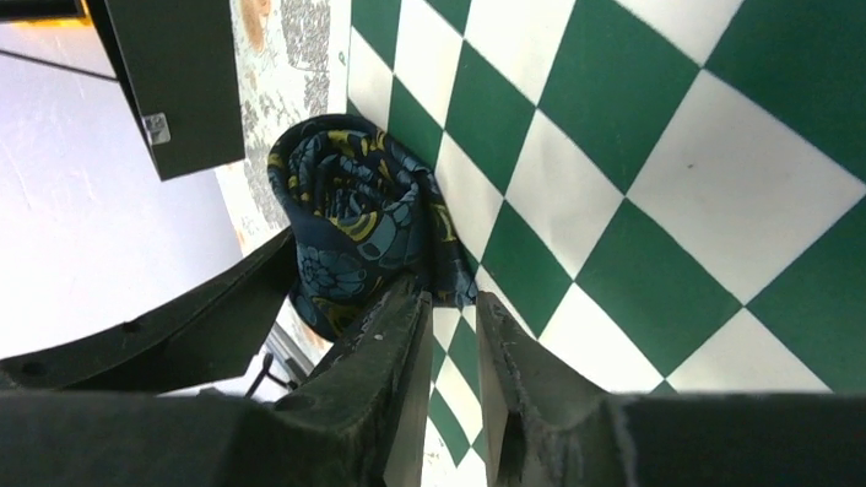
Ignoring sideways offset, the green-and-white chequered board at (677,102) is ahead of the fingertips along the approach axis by 13 millimetres.
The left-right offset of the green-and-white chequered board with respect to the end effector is 48 millimetres right.
